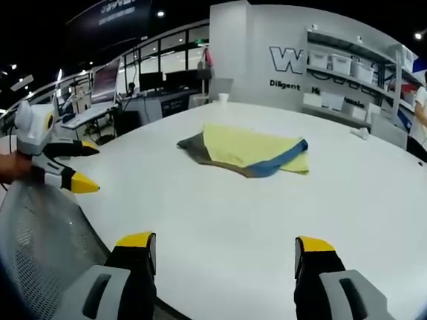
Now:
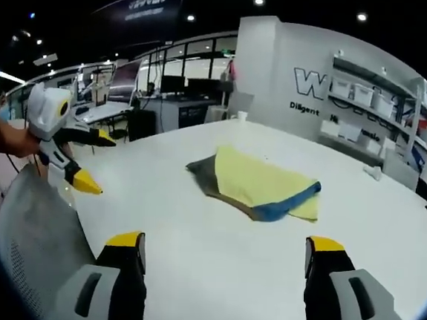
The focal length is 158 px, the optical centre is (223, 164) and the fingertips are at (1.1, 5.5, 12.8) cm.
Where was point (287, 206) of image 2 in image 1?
[278, 162]
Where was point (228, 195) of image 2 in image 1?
[220, 161]
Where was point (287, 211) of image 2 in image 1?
[278, 167]
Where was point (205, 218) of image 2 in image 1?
[201, 182]
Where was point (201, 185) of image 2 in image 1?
[193, 156]
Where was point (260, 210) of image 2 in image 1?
[252, 168]
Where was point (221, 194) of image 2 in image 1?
[213, 160]
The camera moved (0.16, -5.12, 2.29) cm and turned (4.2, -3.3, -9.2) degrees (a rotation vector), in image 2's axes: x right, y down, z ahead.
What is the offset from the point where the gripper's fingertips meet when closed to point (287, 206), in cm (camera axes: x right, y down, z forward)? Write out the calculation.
In image 1: (278, 162)
Lens distortion: too large to triangulate
Depth by eye ≈ 33.3 cm
Right of the camera ≈ 14.9 cm
Down from the camera ≈ 9.5 cm
From the fingertips = (right, down, depth) − fingertips = (14.9, 9.5, 33.3) − (1.1, 5.5, 12.8) = (13.8, 4.0, 20.5) cm
Between the fingers? no
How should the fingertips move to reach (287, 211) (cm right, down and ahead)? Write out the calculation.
In image 1: (278, 167)
Lens distortion: too large to triangulate
Depth by eye ≈ 31.9 cm
Right of the camera ≈ 14.4 cm
Down from the camera ≈ 10.5 cm
From the fingertips = (right, down, depth) − fingertips = (14.4, 10.5, 31.9) − (1.1, 5.5, 12.8) = (13.3, 5.0, 19.1) cm
Between the fingers? no
